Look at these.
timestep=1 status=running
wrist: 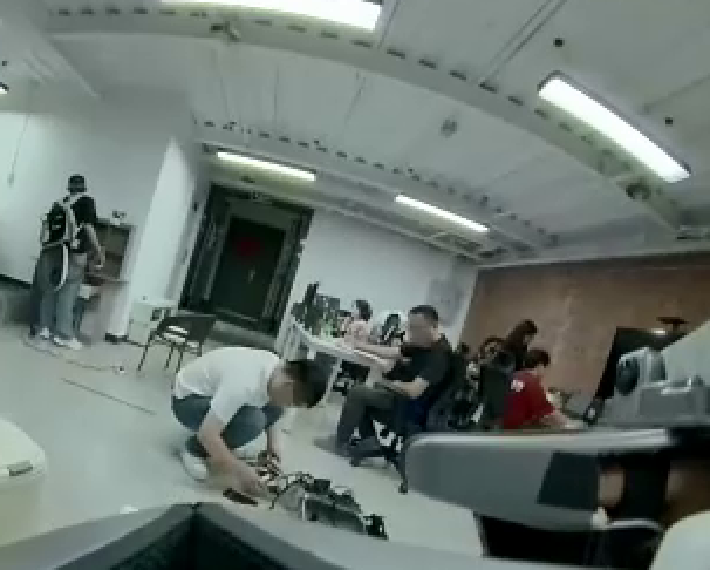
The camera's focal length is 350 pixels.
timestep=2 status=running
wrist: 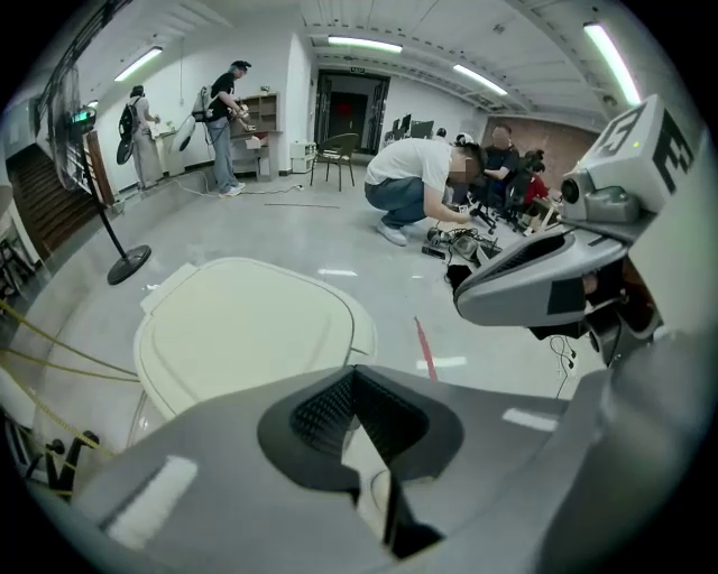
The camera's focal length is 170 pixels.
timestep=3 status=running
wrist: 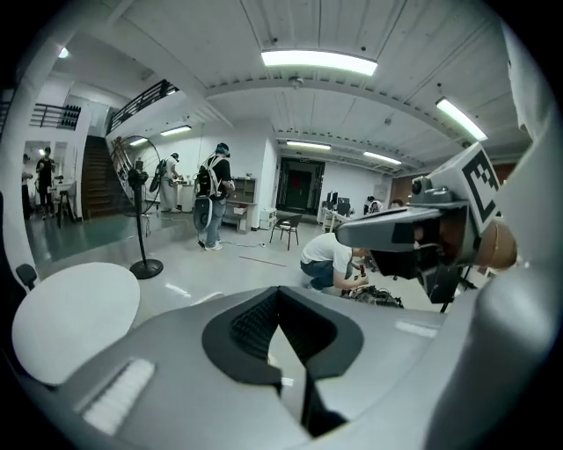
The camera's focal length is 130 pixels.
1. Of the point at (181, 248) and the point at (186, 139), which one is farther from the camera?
The point at (186, 139)
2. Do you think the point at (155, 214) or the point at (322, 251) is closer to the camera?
The point at (322, 251)
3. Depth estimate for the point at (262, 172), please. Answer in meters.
Around 3.16 m
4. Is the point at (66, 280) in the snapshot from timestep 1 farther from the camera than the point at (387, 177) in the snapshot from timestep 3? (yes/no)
No
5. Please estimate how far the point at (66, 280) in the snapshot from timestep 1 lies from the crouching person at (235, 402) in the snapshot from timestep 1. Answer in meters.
Around 2.29 m
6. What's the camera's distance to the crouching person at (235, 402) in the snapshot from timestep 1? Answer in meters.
Around 1.46 m
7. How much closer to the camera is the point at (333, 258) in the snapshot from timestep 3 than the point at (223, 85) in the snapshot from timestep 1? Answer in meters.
2.11 m
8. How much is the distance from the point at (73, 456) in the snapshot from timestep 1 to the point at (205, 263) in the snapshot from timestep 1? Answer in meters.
Around 4.17 m
